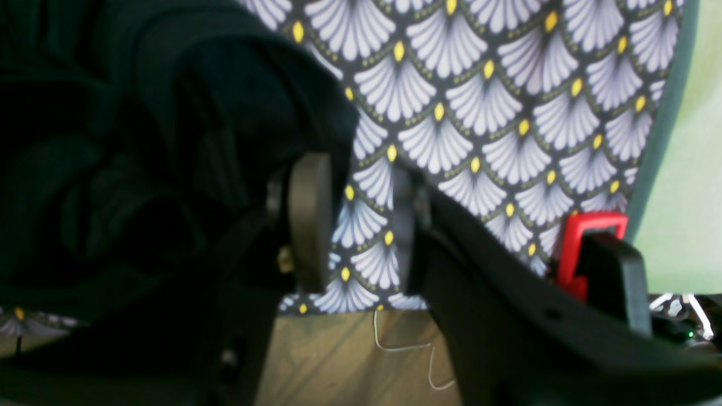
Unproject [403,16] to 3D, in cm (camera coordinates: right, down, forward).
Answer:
(1.6, -7.0, 12.5)

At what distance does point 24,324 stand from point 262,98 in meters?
0.138

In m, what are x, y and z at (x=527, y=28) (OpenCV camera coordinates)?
(0.067, -0.070, 0.133)

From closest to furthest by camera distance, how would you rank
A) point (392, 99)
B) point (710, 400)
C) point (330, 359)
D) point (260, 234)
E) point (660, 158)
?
point (710, 400) → point (260, 234) → point (392, 99) → point (660, 158) → point (330, 359)

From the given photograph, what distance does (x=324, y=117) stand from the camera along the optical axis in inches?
4.83

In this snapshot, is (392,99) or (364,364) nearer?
(392,99)

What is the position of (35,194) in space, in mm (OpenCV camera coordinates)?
(-99, -2, 99)

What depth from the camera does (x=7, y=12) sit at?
8.9 cm

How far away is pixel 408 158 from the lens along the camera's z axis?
5.64 inches

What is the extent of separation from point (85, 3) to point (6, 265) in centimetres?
8.4

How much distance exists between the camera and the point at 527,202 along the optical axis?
0.527 feet

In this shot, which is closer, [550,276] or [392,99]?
[392,99]

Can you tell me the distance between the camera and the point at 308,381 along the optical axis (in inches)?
42.18

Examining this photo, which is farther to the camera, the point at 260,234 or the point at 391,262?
the point at 391,262

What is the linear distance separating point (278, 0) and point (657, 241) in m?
0.235

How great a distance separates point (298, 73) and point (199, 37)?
0.036 metres

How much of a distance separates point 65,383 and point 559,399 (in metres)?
0.060

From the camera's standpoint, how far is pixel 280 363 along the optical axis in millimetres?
1030

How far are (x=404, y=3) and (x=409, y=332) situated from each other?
42.65 inches

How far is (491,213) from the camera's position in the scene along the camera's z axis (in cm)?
15.9

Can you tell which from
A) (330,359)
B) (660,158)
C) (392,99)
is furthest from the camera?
(330,359)

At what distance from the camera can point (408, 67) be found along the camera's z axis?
0.131 metres

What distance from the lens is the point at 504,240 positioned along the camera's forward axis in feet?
0.543
